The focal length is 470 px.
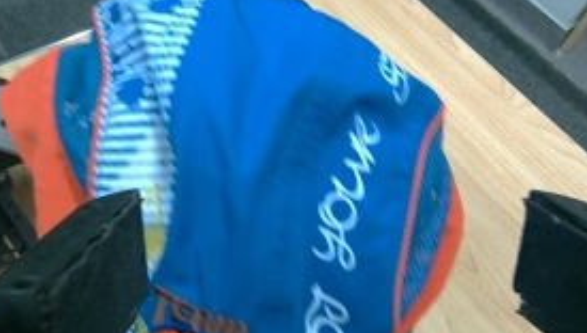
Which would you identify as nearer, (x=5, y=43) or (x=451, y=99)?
(x=451, y=99)

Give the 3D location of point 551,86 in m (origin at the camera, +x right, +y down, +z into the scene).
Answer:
(0.778, -0.241, 1.402)

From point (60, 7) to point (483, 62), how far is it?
1.323 m

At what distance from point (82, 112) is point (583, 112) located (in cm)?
151.5

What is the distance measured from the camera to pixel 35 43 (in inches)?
52.32

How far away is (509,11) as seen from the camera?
1.512 metres

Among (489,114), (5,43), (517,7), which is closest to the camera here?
(489,114)

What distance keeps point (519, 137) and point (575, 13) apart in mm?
1134

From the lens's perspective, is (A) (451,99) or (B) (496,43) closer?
(A) (451,99)

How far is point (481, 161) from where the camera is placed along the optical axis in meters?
0.455

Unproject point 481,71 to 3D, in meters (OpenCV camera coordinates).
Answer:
(0.210, -0.106, 0.523)

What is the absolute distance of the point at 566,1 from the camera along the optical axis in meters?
1.362

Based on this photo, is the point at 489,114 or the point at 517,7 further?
the point at 517,7

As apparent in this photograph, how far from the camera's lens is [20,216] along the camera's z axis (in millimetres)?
324

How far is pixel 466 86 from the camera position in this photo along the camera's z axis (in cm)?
50.8

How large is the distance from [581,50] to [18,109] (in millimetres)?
1647

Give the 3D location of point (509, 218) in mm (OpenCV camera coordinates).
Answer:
(197, 48, 422)

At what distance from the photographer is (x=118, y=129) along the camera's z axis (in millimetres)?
151

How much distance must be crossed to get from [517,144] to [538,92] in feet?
3.478

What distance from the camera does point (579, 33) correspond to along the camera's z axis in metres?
1.381

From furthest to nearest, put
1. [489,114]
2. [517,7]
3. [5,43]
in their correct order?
[517,7] → [5,43] → [489,114]

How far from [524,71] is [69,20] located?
4.527 feet

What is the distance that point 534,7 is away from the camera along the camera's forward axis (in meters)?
1.454
